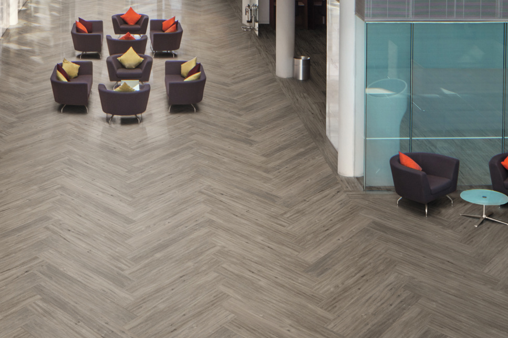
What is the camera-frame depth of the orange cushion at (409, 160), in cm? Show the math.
Opposite edges: (398, 154), (422, 169)
True size across the line of sight: about 37.1 cm
Size in the image = sqrt((422 - 398)^2 + (169 - 154)^2) = 28 px
Focal length: about 840 px
Distance = focal length * true size / size in the image = 840 * 37.1 / 28 = 1113.0 cm
